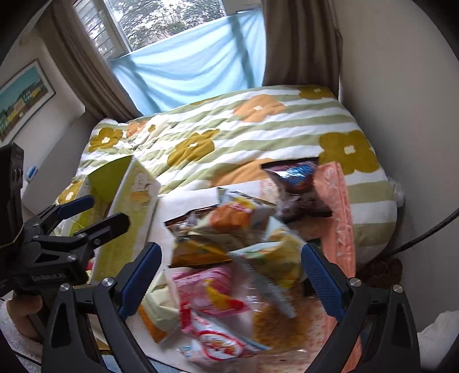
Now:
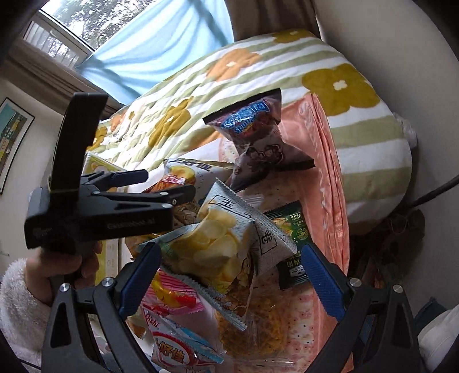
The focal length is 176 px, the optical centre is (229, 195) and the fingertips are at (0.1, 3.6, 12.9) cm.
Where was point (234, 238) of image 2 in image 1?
[299, 253]
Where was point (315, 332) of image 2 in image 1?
[325, 330]
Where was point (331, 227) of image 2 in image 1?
[344, 253]
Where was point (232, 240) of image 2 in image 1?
[298, 253]
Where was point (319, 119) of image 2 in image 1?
[340, 184]
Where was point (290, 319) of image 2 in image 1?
[308, 320]
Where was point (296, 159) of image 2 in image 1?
[322, 209]
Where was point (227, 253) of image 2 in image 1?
[296, 261]
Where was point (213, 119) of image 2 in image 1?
[269, 167]
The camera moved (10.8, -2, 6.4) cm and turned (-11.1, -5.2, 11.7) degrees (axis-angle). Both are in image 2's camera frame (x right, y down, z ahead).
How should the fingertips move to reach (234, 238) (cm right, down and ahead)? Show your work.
In image 1: (299, 253)
Lens distortion: too large to triangulate
Depth ≈ 13.1 cm
Right of the camera = (x - centre x) × depth / focal length = (234 - 229) × 13.1 / 176 = 0.4 cm
Down from the camera = (y - centre y) × depth / focal length = (238 - 195) × 13.1 / 176 = 3.2 cm
From the fingertips = (right, down, depth) - fingertips = (0.4, 3.2, 13.1) - (0.1, 3.6, 12.9) = (0.3, -0.4, 0.2) cm
Is that point where the fingertips would close? yes
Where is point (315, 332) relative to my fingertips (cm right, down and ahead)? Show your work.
In image 1: (325, 330)
Lens distortion: too large to triangulate
Depth ≈ 14.0 cm
Right of the camera ≈ 10.0 cm
Down from the camera ≈ 16.1 cm
From the fingertips = (right, down, depth) - fingertips = (10.0, 16.1, 14.0) - (0.1, 3.6, 12.9) = (9.9, 12.5, 1.1) cm
Is that point where the fingertips would close? no
